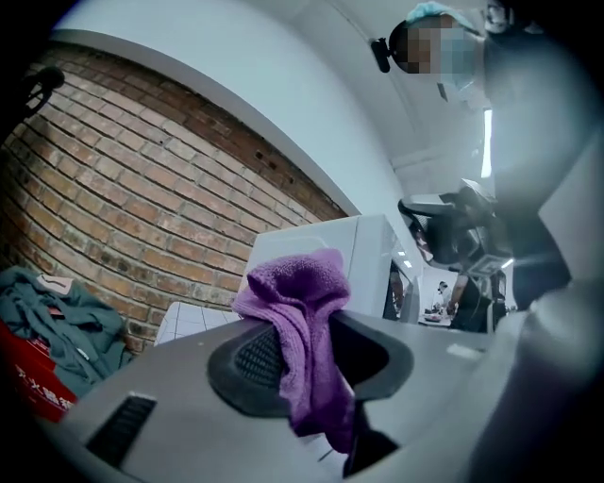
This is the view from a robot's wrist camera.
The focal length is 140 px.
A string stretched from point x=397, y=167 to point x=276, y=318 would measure 2526mm.
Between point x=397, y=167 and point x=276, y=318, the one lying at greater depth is point x=397, y=167.
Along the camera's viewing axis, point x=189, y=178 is 377mm out.
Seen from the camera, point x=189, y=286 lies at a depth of 366mm.
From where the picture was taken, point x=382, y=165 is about 1416mm away.
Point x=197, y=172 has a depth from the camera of 395mm.
